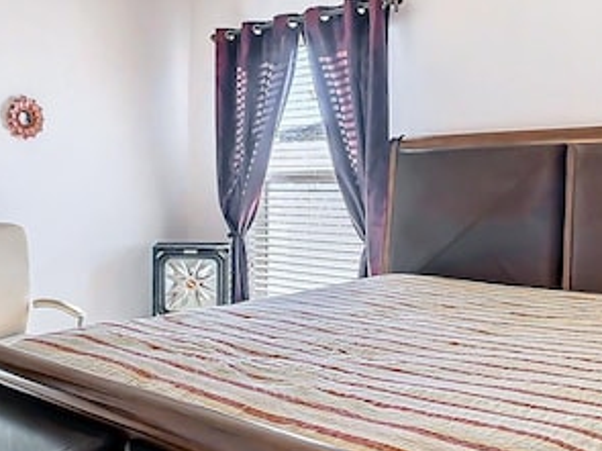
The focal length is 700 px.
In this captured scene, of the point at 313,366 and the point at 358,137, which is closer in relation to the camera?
the point at 313,366

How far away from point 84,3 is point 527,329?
300cm

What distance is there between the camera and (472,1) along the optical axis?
3359mm

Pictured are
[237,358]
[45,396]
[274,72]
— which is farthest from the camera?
[274,72]

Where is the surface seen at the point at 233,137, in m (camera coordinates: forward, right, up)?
(4.10, -0.40, 0.52)

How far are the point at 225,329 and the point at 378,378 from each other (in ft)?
1.87

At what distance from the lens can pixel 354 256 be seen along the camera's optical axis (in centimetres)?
385

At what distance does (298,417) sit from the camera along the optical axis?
47.8 inches

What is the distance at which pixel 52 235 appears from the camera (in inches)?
148

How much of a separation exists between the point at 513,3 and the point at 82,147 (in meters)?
2.34

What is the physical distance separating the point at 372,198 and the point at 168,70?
1.69m

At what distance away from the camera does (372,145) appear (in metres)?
3.53

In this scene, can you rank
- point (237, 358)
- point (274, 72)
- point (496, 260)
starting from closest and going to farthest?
point (237, 358) < point (496, 260) < point (274, 72)

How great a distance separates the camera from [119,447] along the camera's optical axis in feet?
4.16

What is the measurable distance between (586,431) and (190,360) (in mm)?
783

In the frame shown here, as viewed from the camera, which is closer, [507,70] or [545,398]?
[545,398]

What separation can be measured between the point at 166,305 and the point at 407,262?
1473 mm

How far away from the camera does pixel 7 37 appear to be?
3469 mm

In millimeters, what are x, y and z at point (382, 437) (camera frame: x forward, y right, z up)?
(1121, 119, -322)

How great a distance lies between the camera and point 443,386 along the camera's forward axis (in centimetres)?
143

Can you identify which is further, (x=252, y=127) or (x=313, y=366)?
(x=252, y=127)

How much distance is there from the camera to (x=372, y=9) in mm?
3495

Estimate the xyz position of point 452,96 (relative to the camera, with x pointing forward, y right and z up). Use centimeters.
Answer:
(344, 70, 62)
